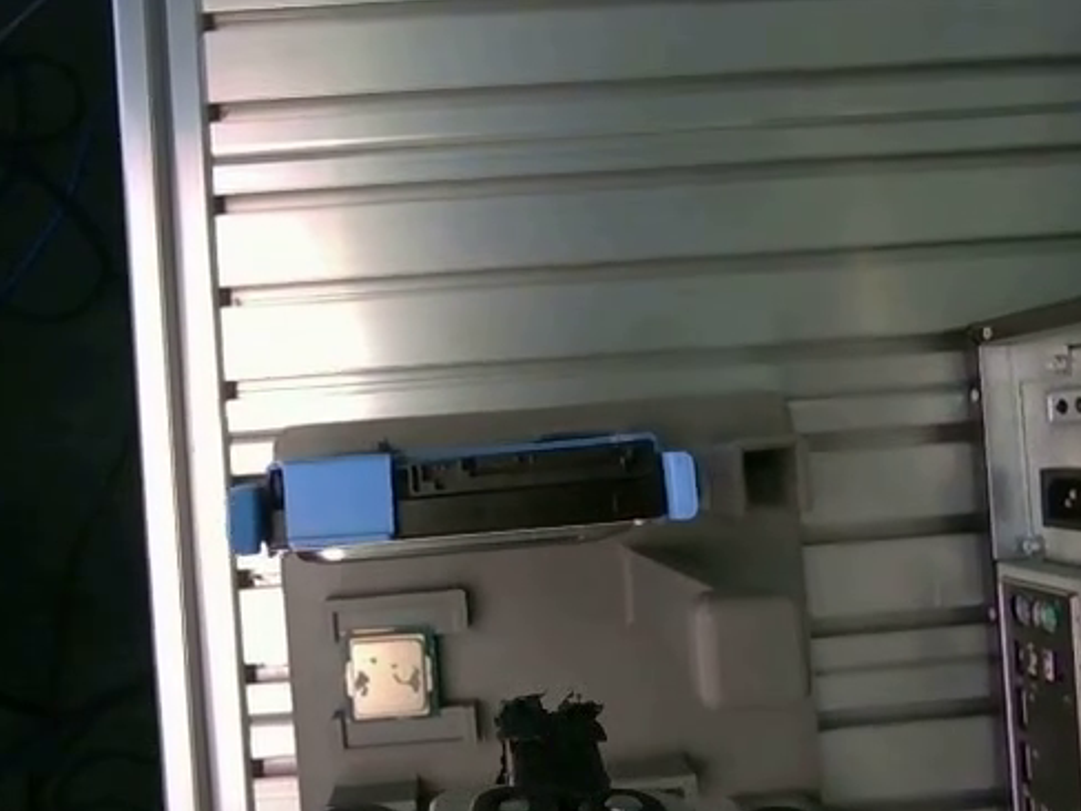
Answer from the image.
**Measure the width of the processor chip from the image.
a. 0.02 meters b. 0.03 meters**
b

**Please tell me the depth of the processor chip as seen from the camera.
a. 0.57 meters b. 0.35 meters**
b

